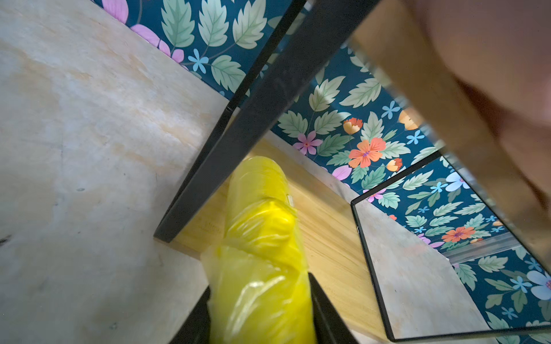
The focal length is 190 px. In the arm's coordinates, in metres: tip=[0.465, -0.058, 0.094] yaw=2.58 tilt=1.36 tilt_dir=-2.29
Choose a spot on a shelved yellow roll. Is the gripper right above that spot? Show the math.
Shelved yellow roll: pixel (245, 312)
Spot straight below the gripper: (201, 319)
Gap right in the picture ≈ -0.021 m, after correcting for the viewing angle (in raw pixels, the point is right of the landing spot)
Gap up in the picture ≈ -0.019 m, after correcting for the viewing angle (in raw pixels, the point is above the landing spot)
Picture right, in the arm's axes = (cos(yaw), sin(yaw)) = (cos(2.58), sin(2.58)) = (-0.846, 0.533)
Picture up, in the arm's axes = (-sin(yaw), cos(yaw)) = (-0.533, -0.846)
Move = gap right · picture right + gap up · picture up = -0.021 · (-0.846, 0.533) + (-0.019) · (-0.533, -0.846) = (0.028, 0.005) m
New position = tip + move = (0.465, -0.058) + (0.028, 0.005) = (0.493, -0.053) m
Length of the move = √(0.028² + 0.005²) = 0.028 m
Lined up (within 0.02 m)? 0.028 ≥ 0.02, so no
